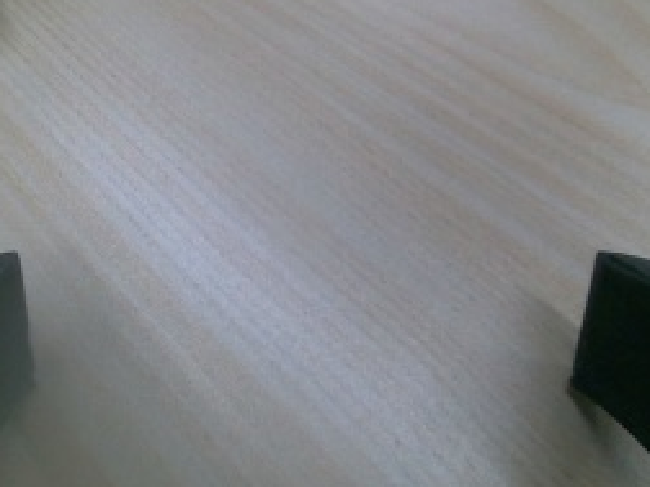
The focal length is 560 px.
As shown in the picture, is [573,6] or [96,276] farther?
[573,6]

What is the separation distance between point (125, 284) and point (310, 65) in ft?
0.214

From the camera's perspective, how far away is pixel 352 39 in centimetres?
13.4

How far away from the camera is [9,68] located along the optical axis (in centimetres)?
12.1

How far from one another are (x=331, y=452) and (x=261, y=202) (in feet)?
0.160

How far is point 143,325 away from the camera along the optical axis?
100 mm

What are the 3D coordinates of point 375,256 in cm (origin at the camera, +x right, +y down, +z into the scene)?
(0.9, 0.2, 11.0)

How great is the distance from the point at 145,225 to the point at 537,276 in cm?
7.6

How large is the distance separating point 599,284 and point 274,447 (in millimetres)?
56

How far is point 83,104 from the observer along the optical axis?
11.9 centimetres

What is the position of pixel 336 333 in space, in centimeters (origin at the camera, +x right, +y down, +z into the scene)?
(0.2, 1.6, 10.3)

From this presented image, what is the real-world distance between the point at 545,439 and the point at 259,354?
0.050 m

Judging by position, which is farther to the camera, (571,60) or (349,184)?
(571,60)

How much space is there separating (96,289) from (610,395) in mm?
86

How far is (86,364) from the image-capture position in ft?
0.313

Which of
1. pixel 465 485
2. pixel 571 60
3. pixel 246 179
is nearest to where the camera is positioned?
pixel 465 485

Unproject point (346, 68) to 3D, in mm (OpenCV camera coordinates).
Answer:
(5, -40, 130)

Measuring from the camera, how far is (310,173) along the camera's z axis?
0.117 metres

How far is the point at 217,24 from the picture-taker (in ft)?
0.433

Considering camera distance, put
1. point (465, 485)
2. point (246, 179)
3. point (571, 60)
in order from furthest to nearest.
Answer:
1. point (571, 60)
2. point (246, 179)
3. point (465, 485)

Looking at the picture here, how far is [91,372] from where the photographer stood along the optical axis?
0.312 feet

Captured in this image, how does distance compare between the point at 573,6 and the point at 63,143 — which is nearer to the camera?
the point at 63,143

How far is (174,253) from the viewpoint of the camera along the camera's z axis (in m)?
0.106
